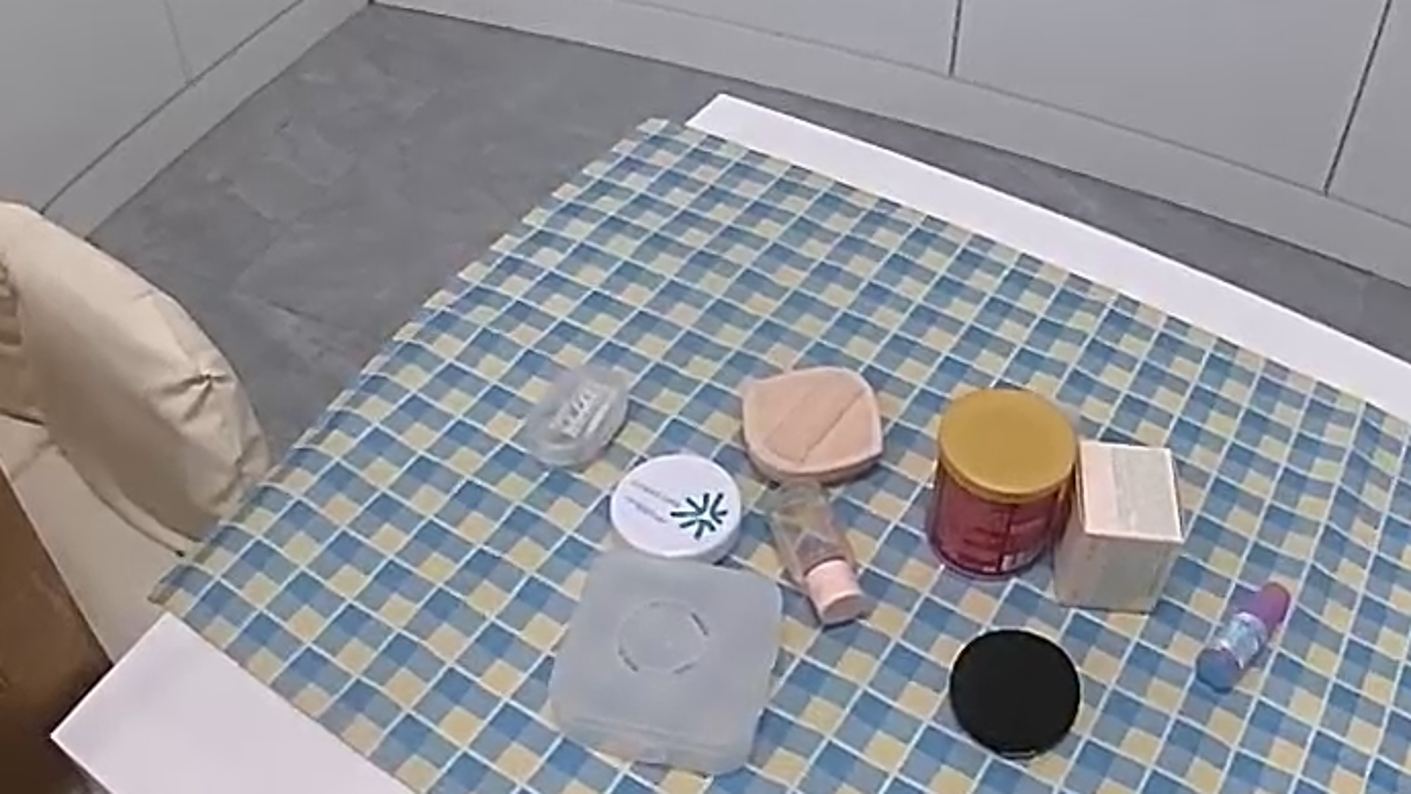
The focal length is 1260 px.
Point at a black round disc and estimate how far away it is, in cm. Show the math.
Location: (1017, 696)
Opposite edges: (950, 678), (1079, 710)
Apparent size = sqrt((1079 - 950)**2 + (710 - 678)**2) = 133 px
Real size ~ 5.4 cm
Depth = focal length * real size / apparent size = 1260 * 5.4 / 133 = 51.2 cm
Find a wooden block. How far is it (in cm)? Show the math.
Location: (1119, 526)
Opposite edges: (1100, 612), (1145, 446)
Apparent size = sqrt((1145 - 1100)**2 + (612 - 446)**2) = 172 px
Real size ~ 7.2 cm
Depth = focal length * real size / apparent size = 1260 * 7.2 / 172 = 52.7 cm
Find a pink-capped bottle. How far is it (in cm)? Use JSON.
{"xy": [812, 553], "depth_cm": 53.5}
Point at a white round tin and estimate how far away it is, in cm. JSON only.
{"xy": [679, 506], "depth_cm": 53.7}
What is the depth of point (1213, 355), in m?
0.625
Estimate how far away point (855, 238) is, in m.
0.677
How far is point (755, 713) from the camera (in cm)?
46.6
